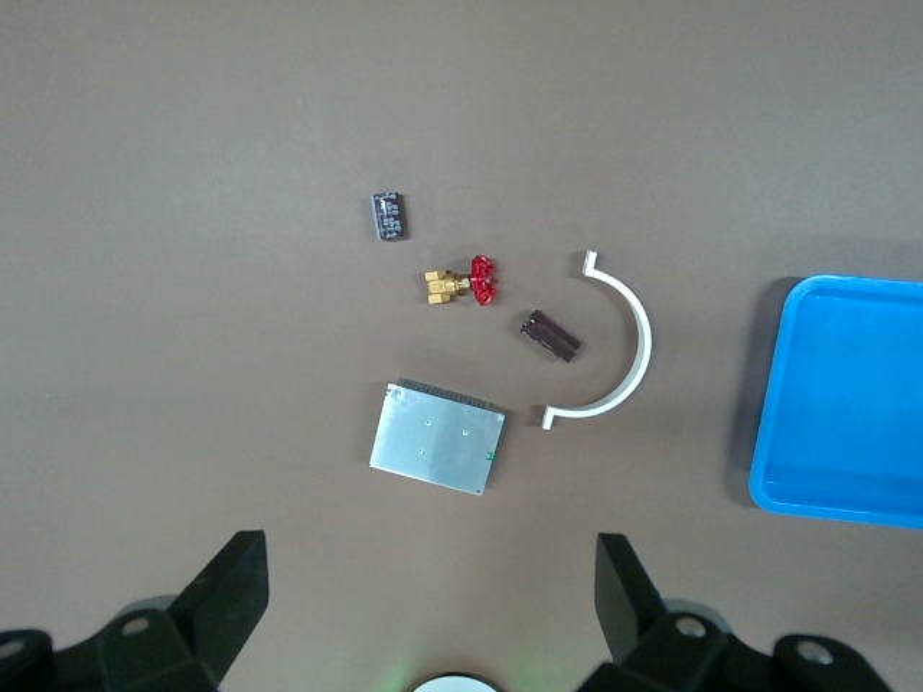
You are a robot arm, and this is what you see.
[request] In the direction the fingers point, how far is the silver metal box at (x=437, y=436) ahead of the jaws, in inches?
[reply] 17.3 inches.
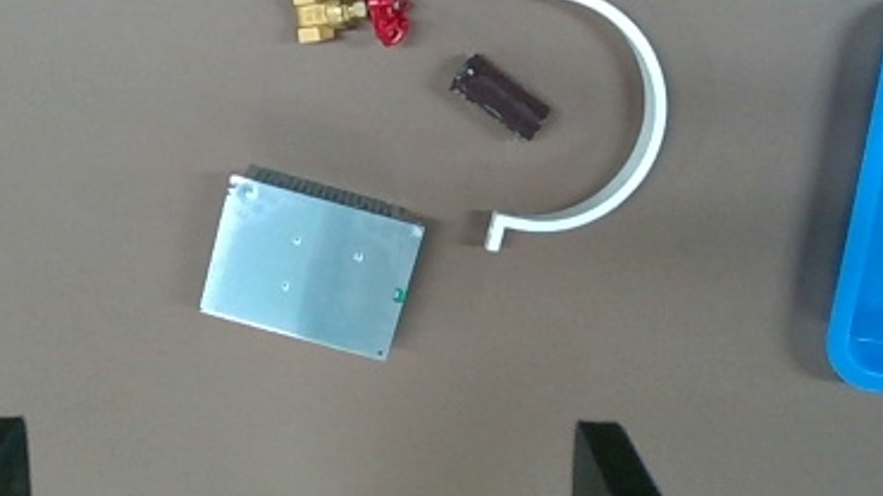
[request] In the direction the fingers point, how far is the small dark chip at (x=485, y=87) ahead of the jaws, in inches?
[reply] 17.1 inches.
